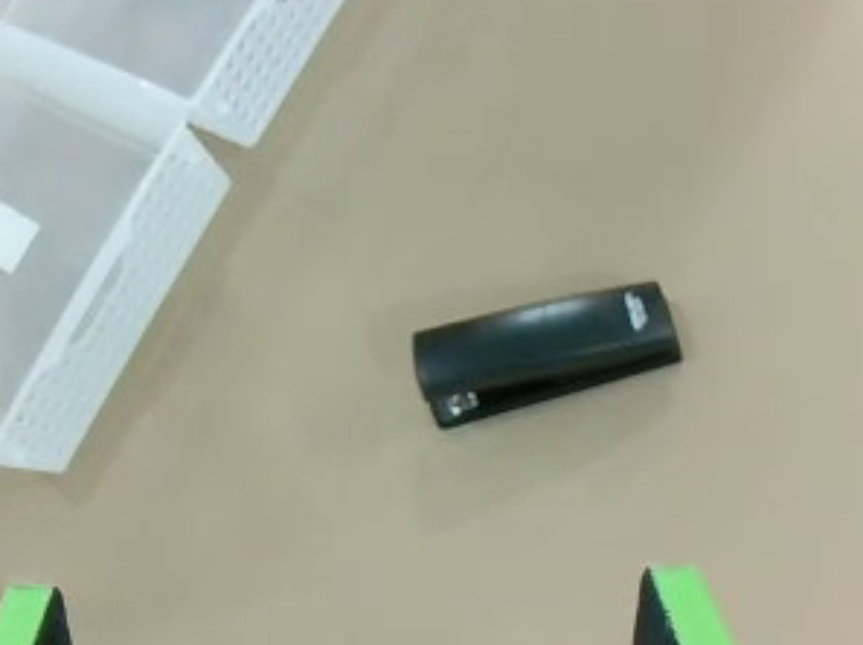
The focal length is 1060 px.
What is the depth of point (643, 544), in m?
0.445
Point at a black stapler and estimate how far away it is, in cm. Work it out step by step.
Pixel: (521, 355)
Edge pixels: (419, 384), (670, 312)
Size in the image = sqrt((670 - 419)^2 + (384 - 312)^2) = 261 px
Real size: about 11.4 cm
Depth = focal length * real size / size in the image = 1060 * 11.4 / 261 = 46.3 cm
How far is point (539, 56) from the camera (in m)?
0.543
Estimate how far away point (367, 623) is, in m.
0.482
